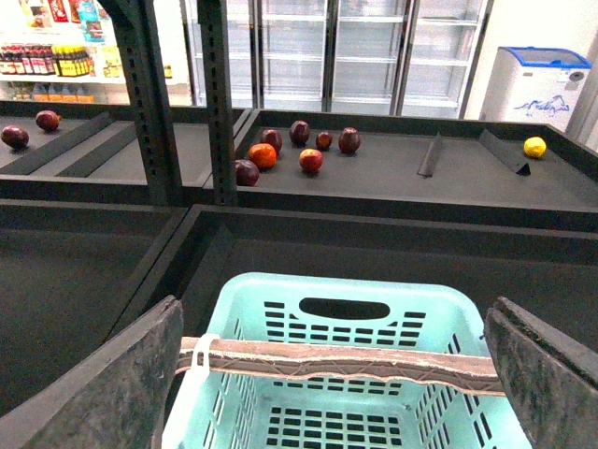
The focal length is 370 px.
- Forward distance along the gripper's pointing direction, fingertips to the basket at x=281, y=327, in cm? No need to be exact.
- approximately 27 cm
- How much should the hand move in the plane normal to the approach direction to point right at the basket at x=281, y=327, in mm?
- left: 30 mm, then down: 280 mm
